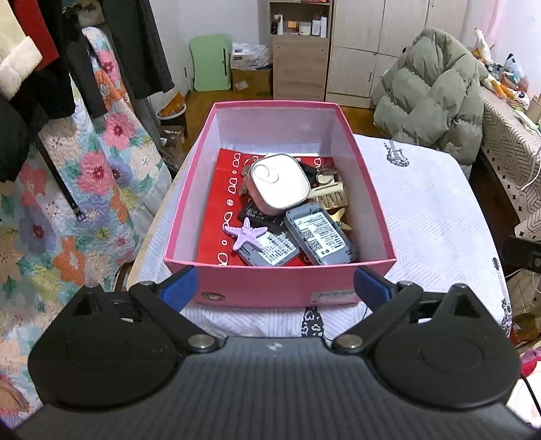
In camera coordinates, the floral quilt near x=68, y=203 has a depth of 0.623 m.
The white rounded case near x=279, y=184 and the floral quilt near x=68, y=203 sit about 0.748 m from each other.
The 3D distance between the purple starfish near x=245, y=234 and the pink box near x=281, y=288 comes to 0.095 m.
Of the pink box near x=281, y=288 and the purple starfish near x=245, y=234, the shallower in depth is the pink box.
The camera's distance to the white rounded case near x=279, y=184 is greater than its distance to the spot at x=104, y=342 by 0.260 m.
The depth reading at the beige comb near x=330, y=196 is 0.336 m.
